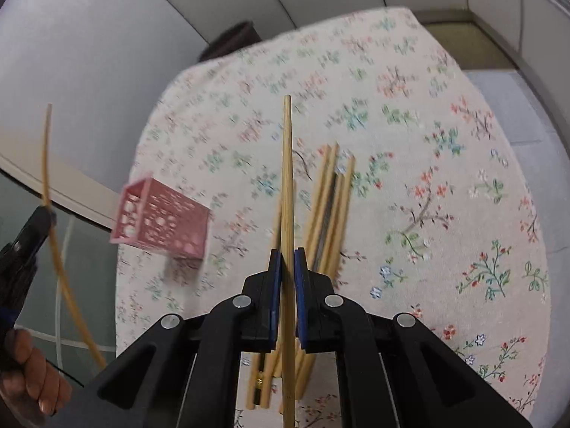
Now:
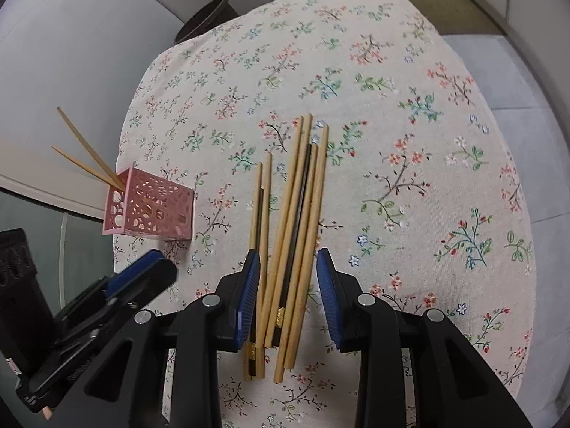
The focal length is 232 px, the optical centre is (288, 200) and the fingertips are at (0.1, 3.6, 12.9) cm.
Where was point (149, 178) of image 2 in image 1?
[165, 192]
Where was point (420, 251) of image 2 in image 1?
[442, 283]
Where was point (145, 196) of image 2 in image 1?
[159, 209]
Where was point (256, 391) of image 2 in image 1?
[258, 420]
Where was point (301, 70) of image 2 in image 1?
[328, 99]
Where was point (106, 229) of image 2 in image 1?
[115, 238]
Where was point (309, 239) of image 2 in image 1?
[330, 268]
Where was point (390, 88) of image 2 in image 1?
[416, 121]
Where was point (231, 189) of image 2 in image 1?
[250, 213]
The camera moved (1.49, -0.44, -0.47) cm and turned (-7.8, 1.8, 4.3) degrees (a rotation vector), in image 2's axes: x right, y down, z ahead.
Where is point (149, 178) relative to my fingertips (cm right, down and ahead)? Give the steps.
Match in image 1: (165, 192)
Lens distortion: too large to triangulate
Depth ≈ 22.9 cm
Right of the camera ≈ -15.8 cm
Down from the camera ≈ -2.5 cm
Offset = (right, down, depth) − fingertips = (-15.8, -2.5, 22.9) − (0.1, 3.6, 12.9) = (-15.9, -6.1, 10.0) cm
Between the fingers? no
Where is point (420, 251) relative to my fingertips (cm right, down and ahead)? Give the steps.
Match in image 1: (442, 283)
Lens distortion: too large to triangulate
Depth ≈ 15.5 cm
Right of the camera ≈ 10.2 cm
Down from the camera ≈ 3.9 cm
Offset = (right, down, depth) − fingertips = (10.2, 3.9, 15.5) − (0.1, 3.6, 12.9) = (10.1, 0.3, 2.6) cm
Between the fingers? no
